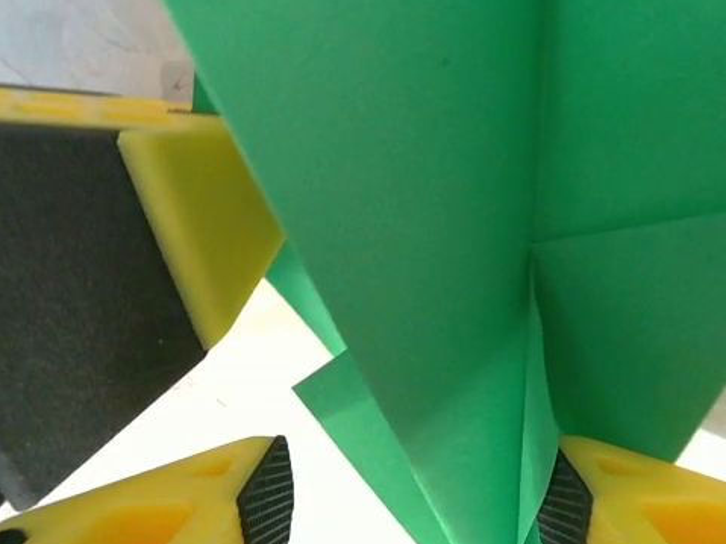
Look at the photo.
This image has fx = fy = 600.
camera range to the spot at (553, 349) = 100 mm
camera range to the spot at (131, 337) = 88 mm
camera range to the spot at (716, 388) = 92 mm
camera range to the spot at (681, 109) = 79 mm
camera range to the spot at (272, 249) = 102 mm
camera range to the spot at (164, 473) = 80 mm
